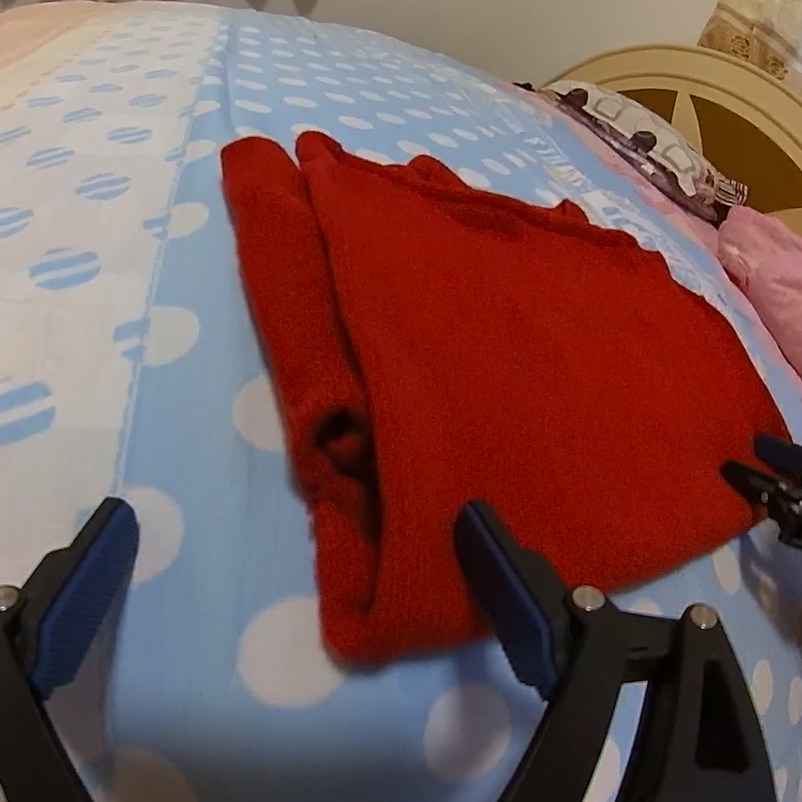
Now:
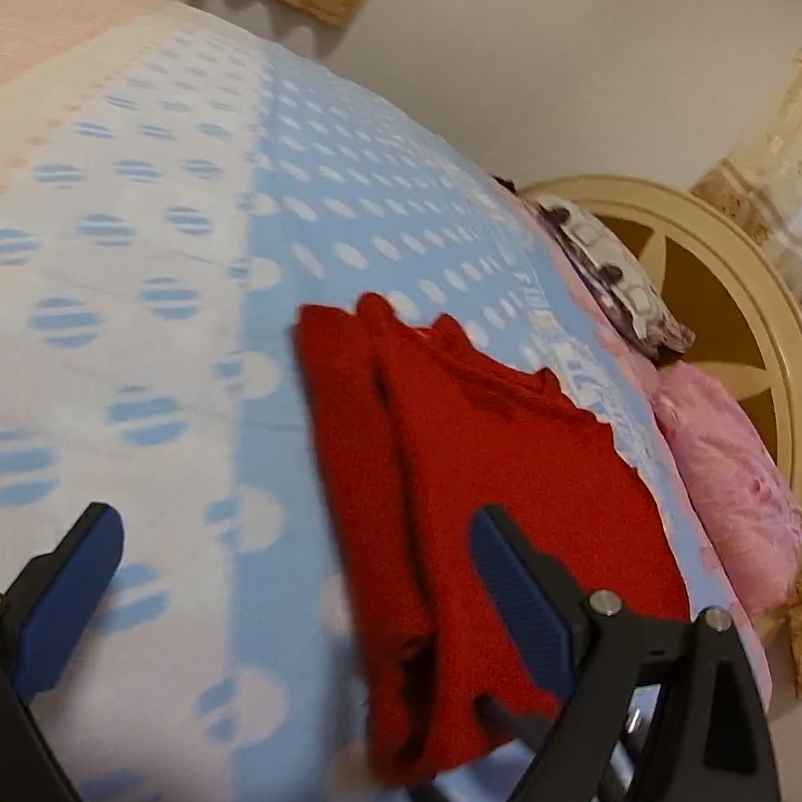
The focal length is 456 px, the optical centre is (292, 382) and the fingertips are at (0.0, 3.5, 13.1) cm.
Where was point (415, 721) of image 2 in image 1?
[372, 555]
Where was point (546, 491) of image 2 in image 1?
[578, 302]
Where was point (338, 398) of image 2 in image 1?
[263, 215]
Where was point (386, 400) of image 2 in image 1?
[323, 213]
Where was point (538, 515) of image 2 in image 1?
[568, 324]
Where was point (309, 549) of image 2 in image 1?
[228, 355]
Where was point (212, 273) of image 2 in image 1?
[148, 162]
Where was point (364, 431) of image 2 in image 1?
[296, 244]
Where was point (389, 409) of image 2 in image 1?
[326, 221]
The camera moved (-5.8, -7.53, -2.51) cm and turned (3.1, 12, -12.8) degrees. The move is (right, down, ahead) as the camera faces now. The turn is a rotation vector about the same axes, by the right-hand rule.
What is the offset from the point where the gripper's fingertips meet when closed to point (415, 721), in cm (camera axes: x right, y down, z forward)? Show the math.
In image 1: (372, 555)
Lens distortion: too large to triangulate
Depth by eye ~ 13.0 cm
Right of the camera ~ 4.6 cm
Down from the camera ~ 12.6 cm
Offset = (right, down, depth) - fingertips = (4.6, 12.6, 13.0) - (0.0, 3.5, 13.1) = (4.6, 9.1, -0.1) cm
Would the fingertips close on that exact spot? no
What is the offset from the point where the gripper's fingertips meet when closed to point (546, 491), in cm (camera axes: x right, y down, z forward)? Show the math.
In image 1: (578, 302)
Lens distortion: too large to triangulate
Depth by eye ~ 27.3 cm
Right of the camera ~ 17.6 cm
Down from the camera ~ 7.5 cm
Offset = (right, down, depth) - fingertips = (17.6, 7.5, 27.3) - (0.0, 3.5, 13.1) = (17.6, 4.0, 14.2) cm
Would the fingertips close on that exact spot? no
